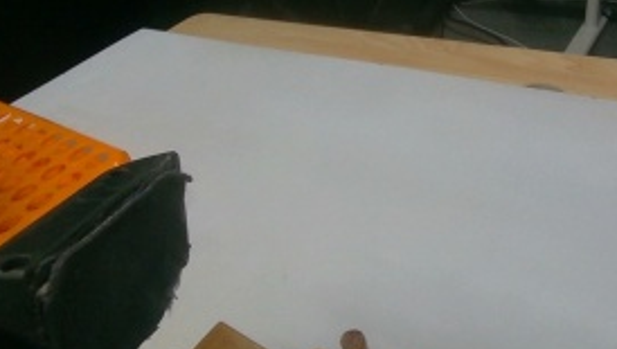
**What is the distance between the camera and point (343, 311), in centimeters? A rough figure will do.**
28

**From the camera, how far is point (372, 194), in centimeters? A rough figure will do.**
34

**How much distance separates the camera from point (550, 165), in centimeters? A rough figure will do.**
32

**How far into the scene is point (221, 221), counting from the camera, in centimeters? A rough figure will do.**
36

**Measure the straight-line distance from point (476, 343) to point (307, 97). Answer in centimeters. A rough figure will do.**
29

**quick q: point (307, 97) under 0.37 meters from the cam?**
No.

